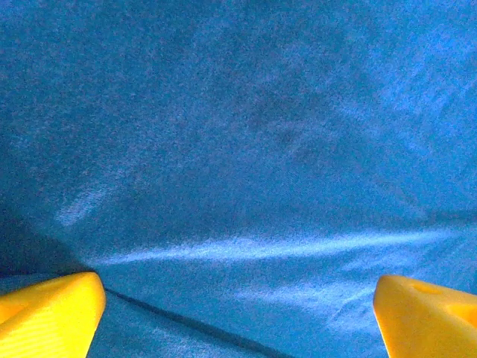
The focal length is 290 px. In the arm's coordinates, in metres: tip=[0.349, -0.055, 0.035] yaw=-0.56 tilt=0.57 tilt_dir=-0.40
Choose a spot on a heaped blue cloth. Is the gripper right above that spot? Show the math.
Heaped blue cloth: at (242, 159)
Spot straight below the gripper: (209, 258)
Offset right in the image ≈ 0.014 m
Offset up in the image ≈ 0.036 m
Image right, in the arm's axes = (cos(yaw), sin(yaw)) = (cos(-0.56), sin(-0.56)) = (0.847, -0.531)
Image up, in the arm's axes = (-sin(yaw), cos(yaw)) = (0.531, 0.847)
Move = offset right × image right + offset up × image up = 0.014 × (0.847, -0.531) + 0.036 × (0.531, 0.847) = (0.031, 0.023) m
Goal = tip + move = (0.349, -0.055) + (0.031, 0.023) = (0.380, -0.032) m
Distance to move = √(0.031² + 0.023²) = 0.039 m
Lined up (within 0.02 m)? 0.039 ≥ 0.02, so no
